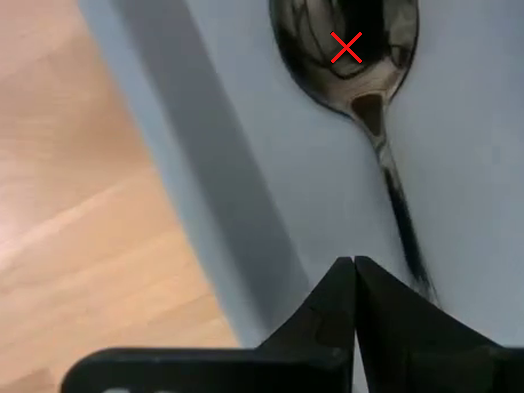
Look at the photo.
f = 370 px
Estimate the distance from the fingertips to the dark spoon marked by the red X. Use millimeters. ~71 mm
